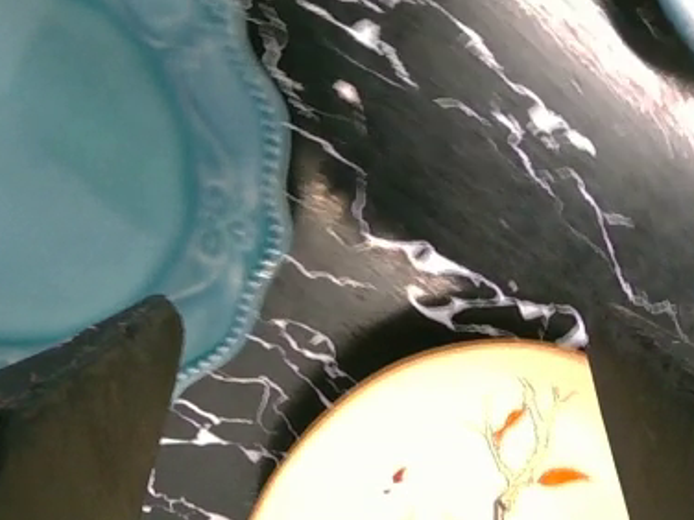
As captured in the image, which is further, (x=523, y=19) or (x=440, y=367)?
(x=440, y=367)

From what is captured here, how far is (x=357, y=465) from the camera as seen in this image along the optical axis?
286 millimetres

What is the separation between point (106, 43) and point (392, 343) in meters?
0.150

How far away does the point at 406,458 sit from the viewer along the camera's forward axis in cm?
28.8

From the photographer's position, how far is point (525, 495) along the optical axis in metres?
0.292

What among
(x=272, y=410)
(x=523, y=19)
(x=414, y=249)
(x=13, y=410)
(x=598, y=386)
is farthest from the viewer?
(x=272, y=410)

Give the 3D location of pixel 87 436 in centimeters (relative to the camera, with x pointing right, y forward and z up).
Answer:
(-3.7, 10.8, -2.5)

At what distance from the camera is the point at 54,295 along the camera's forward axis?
273 millimetres

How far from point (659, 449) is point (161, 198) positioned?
7.70 inches

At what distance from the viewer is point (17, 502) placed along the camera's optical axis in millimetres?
89

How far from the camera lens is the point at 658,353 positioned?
0.111 meters

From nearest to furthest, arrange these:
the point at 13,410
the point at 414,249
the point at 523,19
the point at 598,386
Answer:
1. the point at 13,410
2. the point at 598,386
3. the point at 523,19
4. the point at 414,249

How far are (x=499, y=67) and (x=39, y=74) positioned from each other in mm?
158

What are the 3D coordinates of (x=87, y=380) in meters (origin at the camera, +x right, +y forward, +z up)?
(-0.037, 0.107, -0.017)

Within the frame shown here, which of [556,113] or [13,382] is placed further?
[556,113]

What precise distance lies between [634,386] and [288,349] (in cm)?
18.1

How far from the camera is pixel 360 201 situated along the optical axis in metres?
0.266

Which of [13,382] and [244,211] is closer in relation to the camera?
[13,382]

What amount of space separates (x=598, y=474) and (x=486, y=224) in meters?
0.114

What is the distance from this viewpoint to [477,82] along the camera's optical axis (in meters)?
0.250

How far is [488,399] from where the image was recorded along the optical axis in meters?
0.277

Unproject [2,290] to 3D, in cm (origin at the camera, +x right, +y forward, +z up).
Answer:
(-12.6, 27.4, -1.1)

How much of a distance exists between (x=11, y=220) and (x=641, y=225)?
23.1 centimetres
